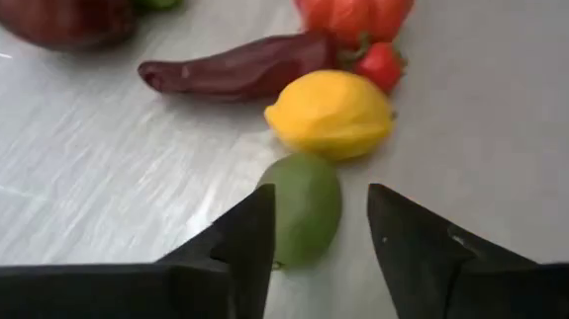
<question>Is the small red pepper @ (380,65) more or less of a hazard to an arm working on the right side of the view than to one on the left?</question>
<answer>more</answer>
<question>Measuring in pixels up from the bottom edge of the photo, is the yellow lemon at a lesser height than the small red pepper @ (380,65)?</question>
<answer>yes</answer>
